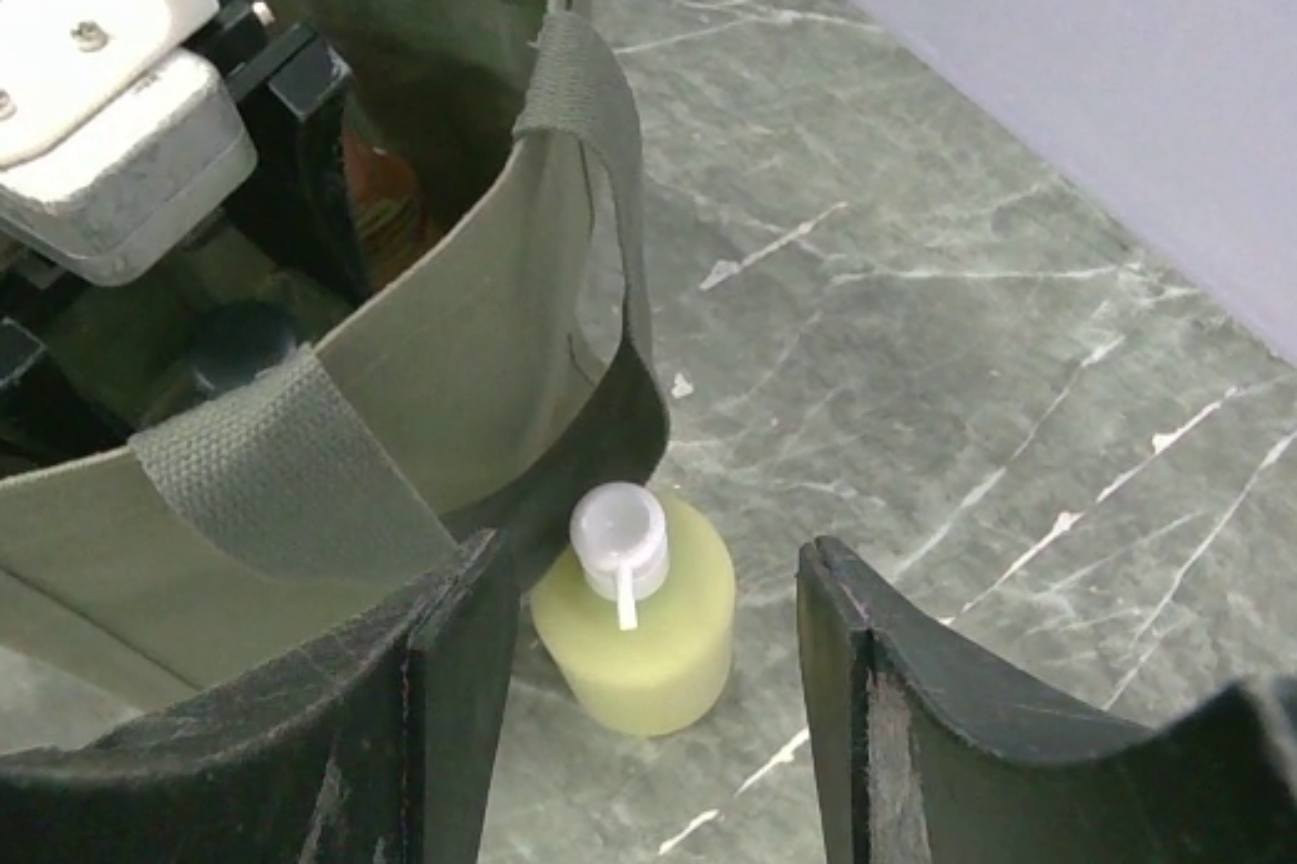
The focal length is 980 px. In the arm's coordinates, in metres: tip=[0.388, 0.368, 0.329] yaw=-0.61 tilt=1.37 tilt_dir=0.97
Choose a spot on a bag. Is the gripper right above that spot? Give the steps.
Bag: at (153, 566)
Where the gripper would land: (707, 814)
Offset right in the picture ≈ -0.128 m
Offset up in the picture ≈ 0.026 m
Picture right, in the arm's axes = (cos(yaw), sin(yaw)) = (cos(-0.61), sin(-0.61)) = (0.820, -0.573)
Picture up, in the arm's axes = (-sin(yaw), cos(yaw)) = (0.573, 0.820)
Move = offset right * picture right + offset up * picture up = -0.128 * (0.820, -0.573) + 0.026 * (0.573, 0.820) = (-0.090, 0.095) m
New position = tip + move = (0.388, 0.368) + (-0.090, 0.095) = (0.298, 0.463) m
Length of the move = sqrt((-0.090)^2 + 0.095^2) = 0.131 m
Lined up (within 0.02 m)? 0.131 >= 0.02, so no
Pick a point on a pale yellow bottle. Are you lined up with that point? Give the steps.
Pale yellow bottle: at (633, 678)
Where the gripper would land: (707, 814)
Offset right in the picture ≈ -0.024 m
Offset up in the picture ≈ 0.032 m
Picture right, in the arm's axes = (cos(yaw), sin(yaw)) = (cos(-0.61), sin(-0.61)) = (0.820, -0.573)
Picture up, in the arm's axes = (-sin(yaw), cos(yaw)) = (0.573, 0.820)
Move = offset right * picture right + offset up * picture up = -0.024 * (0.820, -0.573) + 0.032 * (0.573, 0.820) = (-0.001, 0.040) m
New position = tip + move = (0.388, 0.368) + (-0.001, 0.040) = (0.387, 0.408) m
Length of the move = sqrt((-0.001)^2 + 0.040^2) = 0.040 m
Lined up (within 0.02 m)? 0.040 >= 0.02, so no
